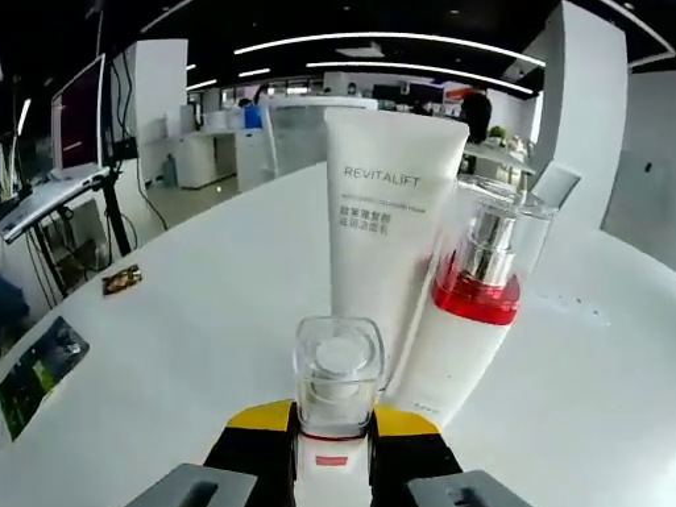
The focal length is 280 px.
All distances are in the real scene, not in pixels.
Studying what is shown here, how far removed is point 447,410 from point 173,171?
4089 millimetres

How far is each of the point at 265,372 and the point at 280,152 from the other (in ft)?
3.339

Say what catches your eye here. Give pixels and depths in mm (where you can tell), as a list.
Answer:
- clear cap (338, 372)
- red collar (464, 308): 98 mm
- white REVITALIFT tube (385, 231): 115 mm

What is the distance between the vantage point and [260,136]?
2.409m

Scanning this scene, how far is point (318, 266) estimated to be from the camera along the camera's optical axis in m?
0.347

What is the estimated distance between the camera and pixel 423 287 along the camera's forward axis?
12.0 centimetres

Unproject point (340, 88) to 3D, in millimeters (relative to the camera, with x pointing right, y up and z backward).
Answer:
(61, 3189, -4704)

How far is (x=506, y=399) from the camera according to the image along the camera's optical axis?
17.9 centimetres

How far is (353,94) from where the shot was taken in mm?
4655

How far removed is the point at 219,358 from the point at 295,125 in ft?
3.115

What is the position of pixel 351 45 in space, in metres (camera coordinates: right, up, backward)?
(0.251, 3.817, -4.035)

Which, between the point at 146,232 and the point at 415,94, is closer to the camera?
the point at 146,232

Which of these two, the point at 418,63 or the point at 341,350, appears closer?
the point at 341,350

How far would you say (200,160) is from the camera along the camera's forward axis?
302.6cm

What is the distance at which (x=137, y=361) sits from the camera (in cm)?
19.4

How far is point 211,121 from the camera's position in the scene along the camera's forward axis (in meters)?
2.742

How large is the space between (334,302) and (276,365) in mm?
109

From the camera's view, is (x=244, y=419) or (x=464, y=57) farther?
(x=464, y=57)
